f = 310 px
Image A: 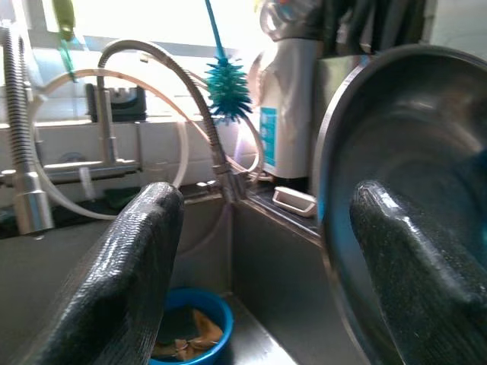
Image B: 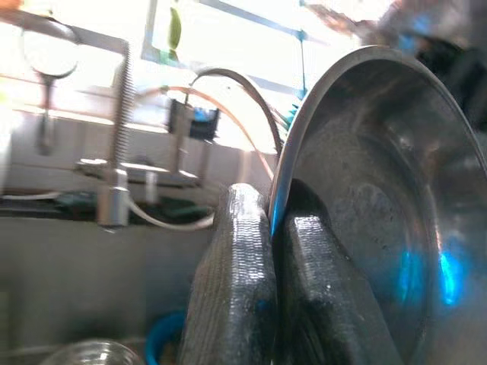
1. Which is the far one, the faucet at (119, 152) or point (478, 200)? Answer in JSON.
{"value": "faucet at (119, 152)"}
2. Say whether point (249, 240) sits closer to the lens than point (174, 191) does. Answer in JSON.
{"value": true}
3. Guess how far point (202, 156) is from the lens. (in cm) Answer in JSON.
{"value_cm": 50.7}
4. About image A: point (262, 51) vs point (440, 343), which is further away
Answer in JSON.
{"value": "point (262, 51)"}
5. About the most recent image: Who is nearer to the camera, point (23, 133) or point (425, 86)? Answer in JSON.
{"value": "point (425, 86)"}
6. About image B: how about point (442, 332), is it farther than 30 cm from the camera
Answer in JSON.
{"value": false}
